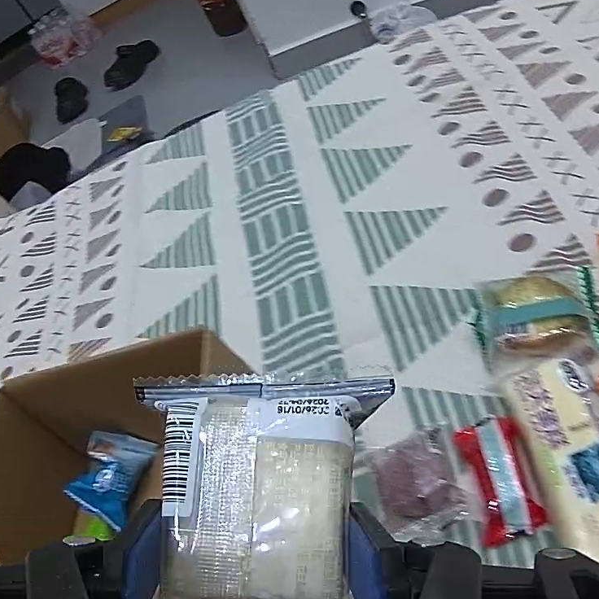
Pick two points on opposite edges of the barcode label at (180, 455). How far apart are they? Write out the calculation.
Real size ≈ 2.8 cm
Endpoints: (176, 516), (184, 400)
Size in pixels = √((184 − 176)² + (516 − 400)²) = 116 px
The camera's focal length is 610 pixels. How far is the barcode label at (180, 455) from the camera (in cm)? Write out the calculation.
Distance from the camera = focal length × real size ÷ size in pixels = 610 × 2.8 ÷ 116 = 14.7 cm
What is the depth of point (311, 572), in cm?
12.5
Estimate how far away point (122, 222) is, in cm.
58.0
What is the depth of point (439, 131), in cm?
45.1
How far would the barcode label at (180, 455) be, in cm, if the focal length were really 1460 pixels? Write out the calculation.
Distance from the camera = focal length × real size ÷ size in pixels = 1460 × 2.8 ÷ 116 = 35.2 cm
